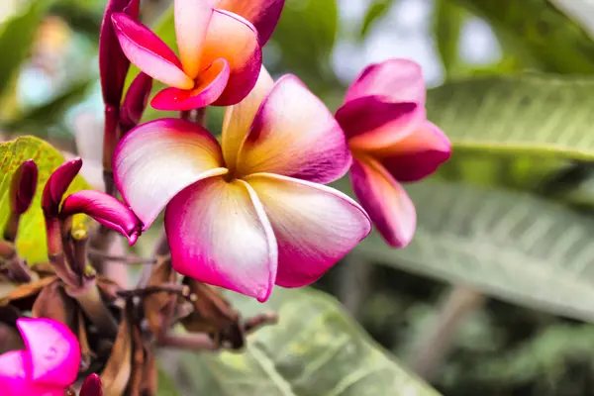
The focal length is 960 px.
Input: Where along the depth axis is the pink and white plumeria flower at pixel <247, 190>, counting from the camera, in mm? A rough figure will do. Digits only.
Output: 252
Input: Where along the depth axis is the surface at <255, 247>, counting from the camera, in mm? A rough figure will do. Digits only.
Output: 239
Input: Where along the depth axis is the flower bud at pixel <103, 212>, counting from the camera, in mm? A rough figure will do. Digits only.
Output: 252
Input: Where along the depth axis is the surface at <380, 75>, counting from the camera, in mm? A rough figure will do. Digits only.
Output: 296
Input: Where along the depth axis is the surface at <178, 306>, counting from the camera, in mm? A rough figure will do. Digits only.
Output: 313
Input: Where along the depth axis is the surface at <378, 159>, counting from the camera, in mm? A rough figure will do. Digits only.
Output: 303
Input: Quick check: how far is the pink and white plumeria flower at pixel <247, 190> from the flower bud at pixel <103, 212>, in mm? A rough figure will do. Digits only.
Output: 38
